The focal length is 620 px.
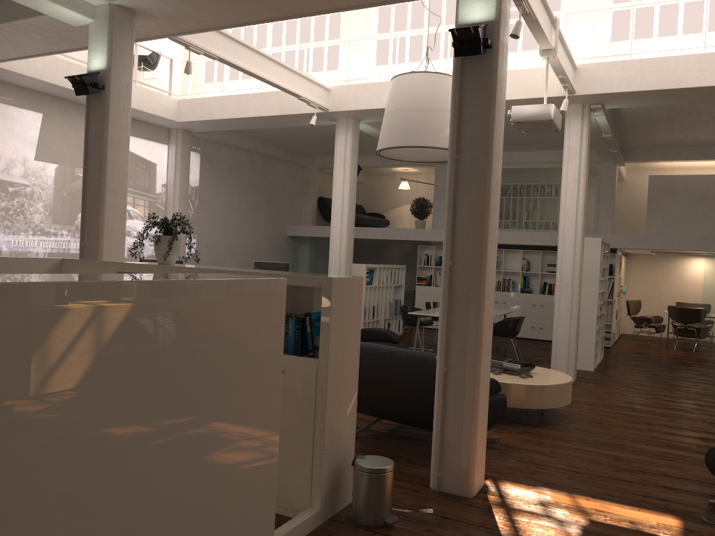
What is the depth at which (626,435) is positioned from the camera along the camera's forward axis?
7824 millimetres

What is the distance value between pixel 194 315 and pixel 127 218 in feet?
39.3

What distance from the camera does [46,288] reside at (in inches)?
101

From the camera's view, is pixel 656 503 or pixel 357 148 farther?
pixel 357 148

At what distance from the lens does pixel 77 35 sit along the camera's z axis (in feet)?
28.8

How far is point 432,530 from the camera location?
4.77 m

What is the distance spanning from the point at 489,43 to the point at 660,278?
1695 centimetres

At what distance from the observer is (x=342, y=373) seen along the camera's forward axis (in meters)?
4.97

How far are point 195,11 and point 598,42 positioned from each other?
742 centimetres

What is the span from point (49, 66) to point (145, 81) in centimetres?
342

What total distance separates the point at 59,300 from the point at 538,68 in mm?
9875

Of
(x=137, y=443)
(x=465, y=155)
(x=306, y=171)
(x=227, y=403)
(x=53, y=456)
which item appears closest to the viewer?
(x=53, y=456)

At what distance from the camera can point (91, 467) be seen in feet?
9.23

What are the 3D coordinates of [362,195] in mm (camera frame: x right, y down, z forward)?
(180, -2867, 24567)

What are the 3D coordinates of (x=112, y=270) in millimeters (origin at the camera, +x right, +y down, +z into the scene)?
(-2296, 23, 5792)

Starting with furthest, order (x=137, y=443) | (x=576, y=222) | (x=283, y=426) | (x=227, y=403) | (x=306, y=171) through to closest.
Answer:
(x=306, y=171)
(x=576, y=222)
(x=283, y=426)
(x=227, y=403)
(x=137, y=443)

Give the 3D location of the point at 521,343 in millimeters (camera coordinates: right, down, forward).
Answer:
(4348, 1993, 16443)

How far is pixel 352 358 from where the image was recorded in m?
5.11

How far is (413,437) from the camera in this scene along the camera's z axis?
725cm

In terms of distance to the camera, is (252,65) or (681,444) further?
(252,65)

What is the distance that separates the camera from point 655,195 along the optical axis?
1678 centimetres

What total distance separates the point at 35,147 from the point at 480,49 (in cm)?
1022

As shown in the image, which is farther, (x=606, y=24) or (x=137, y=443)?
(x=606, y=24)
